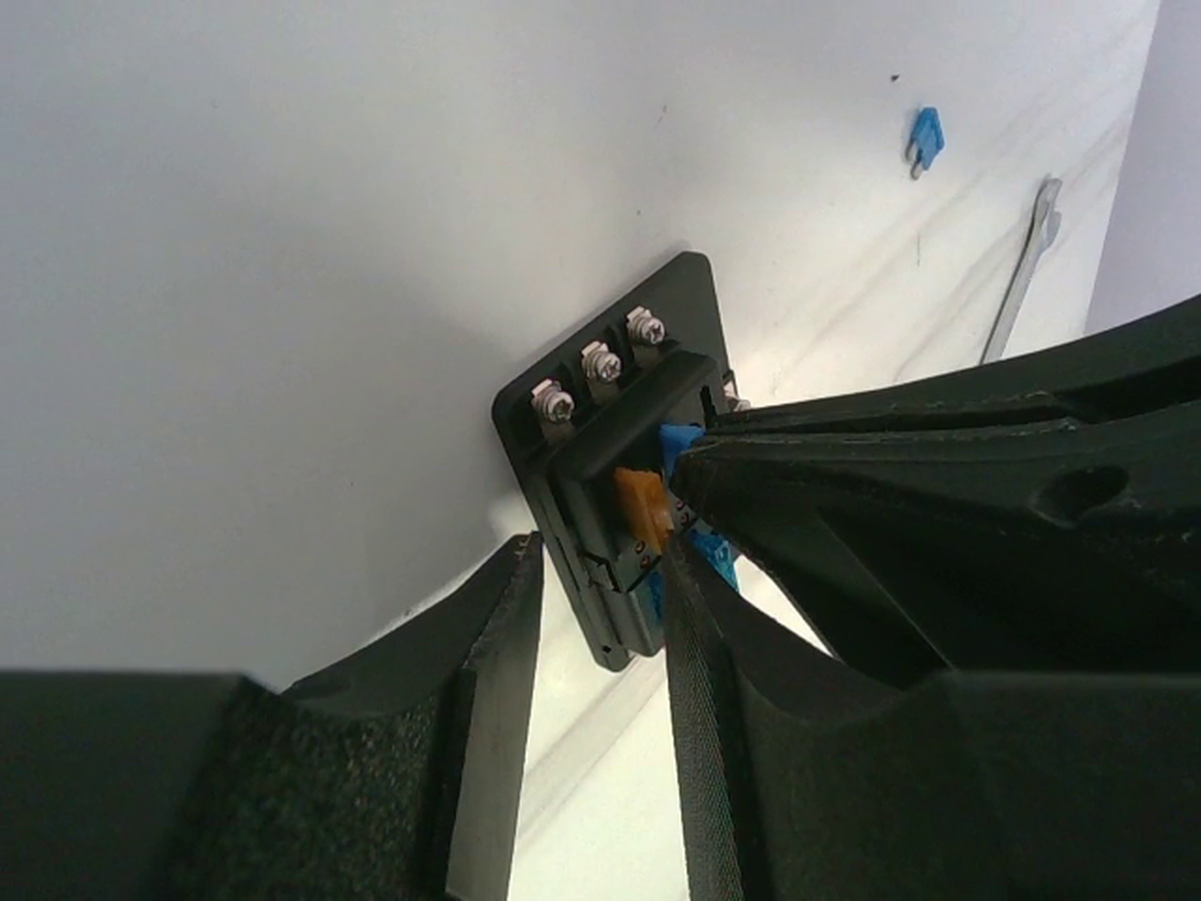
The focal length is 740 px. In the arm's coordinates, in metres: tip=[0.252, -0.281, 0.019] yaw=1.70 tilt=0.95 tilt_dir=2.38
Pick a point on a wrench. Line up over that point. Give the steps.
Wrench: pixel (1044, 226)
Going straight down, the gripper lands at: (570, 541)
Gap right in the picture ~ 0.365 m
Gap up in the picture ~ 0.052 m
Picture right, in the arm's axes = (cos(yaw), sin(yaw)) = (cos(1.70), sin(1.70)) = (-0.129, 0.992)
Picture up, in the arm's axes = (-sin(yaw), cos(yaw)) = (-0.992, -0.129)
Move = gap right * picture right + gap up * picture up = 0.365 * (-0.129, 0.992) + 0.052 * (-0.992, -0.129) = (-0.099, 0.355) m
Goal = tip + move = (0.252, -0.281) + (-0.099, 0.355) = (0.153, 0.074) m
Length of the move = sqrt((-0.099)**2 + 0.355**2) = 0.369 m
Lined up before moving (within 0.02 m)? 0.369 >= 0.02, so no
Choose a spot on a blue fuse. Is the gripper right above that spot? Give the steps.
Blue fuse: pixel (927, 141)
Going straight down, the gripper lands at: (570, 541)
Gap right in the picture ~ 0.194 m
Gap up in the picture ~ 0.086 m
Picture right, in the arm's axes = (cos(yaw), sin(yaw)) = (cos(1.70), sin(1.70)) = (-0.129, 0.992)
Picture up, in the arm's axes = (-sin(yaw), cos(yaw)) = (-0.992, -0.129)
Move = gap right * picture right + gap up * picture up = 0.194 * (-0.129, 0.992) + 0.086 * (-0.992, -0.129) = (-0.110, 0.181) m
Goal = tip + move = (0.252, -0.281) + (-0.110, 0.181) = (0.142, -0.100) m
Length of the move = sqrt((-0.110)**2 + 0.181**2) = 0.212 m
Lined up (within 0.02 m)? 0.212 >= 0.02, so no
